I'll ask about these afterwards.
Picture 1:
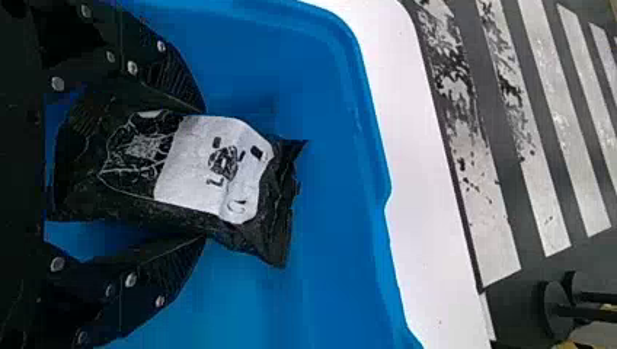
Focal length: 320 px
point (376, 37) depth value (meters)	0.35
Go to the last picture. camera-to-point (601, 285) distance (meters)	2.30
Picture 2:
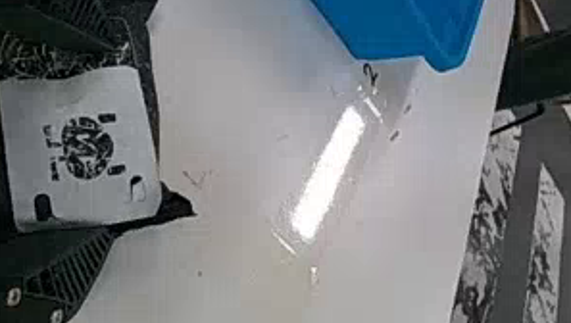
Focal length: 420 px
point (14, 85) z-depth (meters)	0.14
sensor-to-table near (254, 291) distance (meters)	0.24
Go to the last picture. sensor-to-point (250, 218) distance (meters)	0.24
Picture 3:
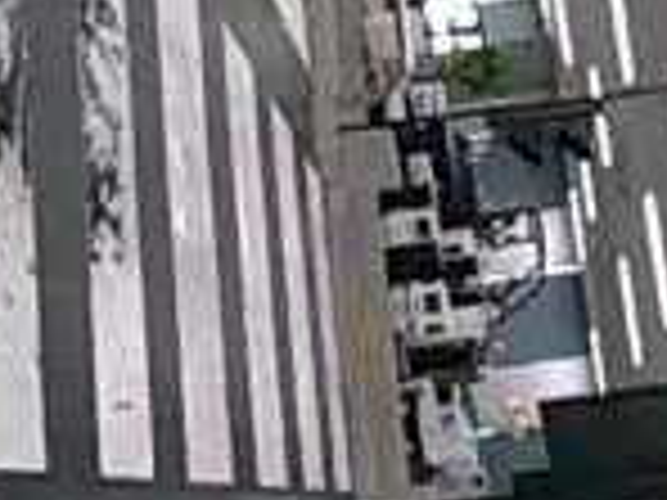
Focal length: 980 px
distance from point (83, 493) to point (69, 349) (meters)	0.39
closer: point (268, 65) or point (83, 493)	point (83, 493)
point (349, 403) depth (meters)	7.08
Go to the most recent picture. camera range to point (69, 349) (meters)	2.61
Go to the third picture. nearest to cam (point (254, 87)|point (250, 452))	point (250, 452)
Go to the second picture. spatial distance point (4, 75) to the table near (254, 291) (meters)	0.16
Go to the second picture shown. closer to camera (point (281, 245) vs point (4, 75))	point (4, 75)
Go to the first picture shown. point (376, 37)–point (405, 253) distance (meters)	0.23
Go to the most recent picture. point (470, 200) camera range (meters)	9.55
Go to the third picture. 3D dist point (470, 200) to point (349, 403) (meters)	3.18
